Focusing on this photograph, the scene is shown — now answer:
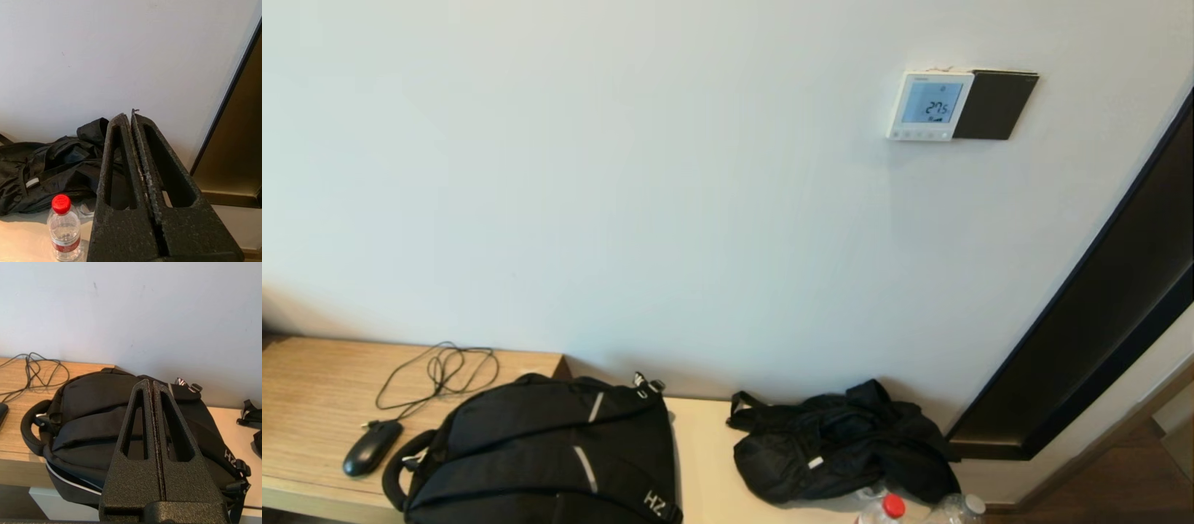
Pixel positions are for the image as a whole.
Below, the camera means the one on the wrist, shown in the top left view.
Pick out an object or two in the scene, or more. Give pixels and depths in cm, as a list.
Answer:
- red-capped bottle [64, 228]: 50.9 cm
- crumpled black bag [29, 176]: 67.0 cm

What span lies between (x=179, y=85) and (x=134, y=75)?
0.350 feet

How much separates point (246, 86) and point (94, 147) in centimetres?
38.1

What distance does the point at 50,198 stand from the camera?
607 millimetres

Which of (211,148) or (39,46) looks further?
(211,148)

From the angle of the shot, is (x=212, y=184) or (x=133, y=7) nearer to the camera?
(x=133, y=7)

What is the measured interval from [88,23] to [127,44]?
3.67 inches

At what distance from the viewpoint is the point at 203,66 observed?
0.646m

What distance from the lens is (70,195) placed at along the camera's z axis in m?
0.606

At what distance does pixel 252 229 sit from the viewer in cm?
122.0

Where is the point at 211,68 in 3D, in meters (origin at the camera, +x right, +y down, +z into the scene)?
(0.173, -0.137, 0.648)

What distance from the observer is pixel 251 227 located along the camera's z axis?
1206 millimetres

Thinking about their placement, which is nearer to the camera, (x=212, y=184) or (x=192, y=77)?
(x=192, y=77)

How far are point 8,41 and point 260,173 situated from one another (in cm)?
84.6

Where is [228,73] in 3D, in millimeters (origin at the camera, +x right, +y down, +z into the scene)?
(213, -127, 657)

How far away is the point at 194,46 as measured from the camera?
610 millimetres

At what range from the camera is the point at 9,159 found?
2.338 feet

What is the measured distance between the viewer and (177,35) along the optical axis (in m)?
0.592
